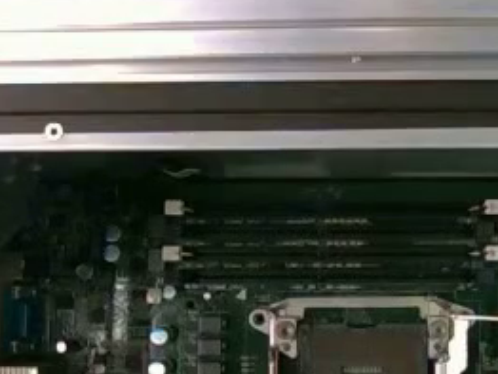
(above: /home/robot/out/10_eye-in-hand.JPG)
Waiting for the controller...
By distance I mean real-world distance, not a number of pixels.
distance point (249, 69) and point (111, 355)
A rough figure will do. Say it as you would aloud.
fifteen centimetres

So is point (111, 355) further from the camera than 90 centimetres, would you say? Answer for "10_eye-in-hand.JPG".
no

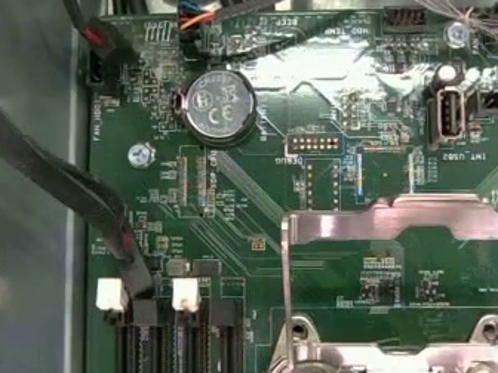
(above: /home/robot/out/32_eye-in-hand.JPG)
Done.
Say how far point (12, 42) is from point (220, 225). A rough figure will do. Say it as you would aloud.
seven centimetres

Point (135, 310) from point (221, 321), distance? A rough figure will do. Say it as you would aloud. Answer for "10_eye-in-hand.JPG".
four centimetres

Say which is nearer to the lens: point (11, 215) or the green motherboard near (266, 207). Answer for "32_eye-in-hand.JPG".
point (11, 215)

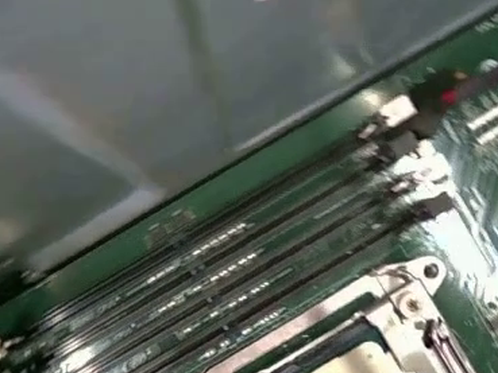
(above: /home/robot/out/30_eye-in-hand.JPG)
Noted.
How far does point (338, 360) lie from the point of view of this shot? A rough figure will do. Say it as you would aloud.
sixteen centimetres

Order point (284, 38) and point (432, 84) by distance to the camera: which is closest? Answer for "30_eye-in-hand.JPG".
point (284, 38)

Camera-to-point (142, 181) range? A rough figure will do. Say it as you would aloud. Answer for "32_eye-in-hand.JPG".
eighteen centimetres

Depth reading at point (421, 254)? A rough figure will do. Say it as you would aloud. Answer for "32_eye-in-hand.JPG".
seventeen centimetres

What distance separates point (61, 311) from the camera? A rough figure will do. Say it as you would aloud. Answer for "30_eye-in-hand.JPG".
seventeen centimetres

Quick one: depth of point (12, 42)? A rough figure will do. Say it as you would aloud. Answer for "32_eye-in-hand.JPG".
fourteen centimetres

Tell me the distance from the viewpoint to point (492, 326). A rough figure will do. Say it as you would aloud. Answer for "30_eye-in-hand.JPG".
seventeen centimetres

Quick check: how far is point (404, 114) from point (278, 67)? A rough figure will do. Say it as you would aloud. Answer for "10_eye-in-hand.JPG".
nineteen centimetres

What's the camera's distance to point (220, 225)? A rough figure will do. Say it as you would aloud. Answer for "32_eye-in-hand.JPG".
seventeen centimetres

